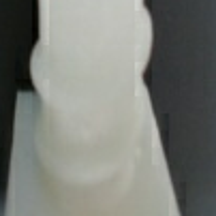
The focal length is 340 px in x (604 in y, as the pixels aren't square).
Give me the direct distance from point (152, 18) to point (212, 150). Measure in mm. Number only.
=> 30
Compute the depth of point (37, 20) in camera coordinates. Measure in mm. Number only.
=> 93
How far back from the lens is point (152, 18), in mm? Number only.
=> 97
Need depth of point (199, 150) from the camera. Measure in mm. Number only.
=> 107
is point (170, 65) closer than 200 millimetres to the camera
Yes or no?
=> yes
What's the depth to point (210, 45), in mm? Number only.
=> 101
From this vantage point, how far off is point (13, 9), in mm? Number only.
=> 92
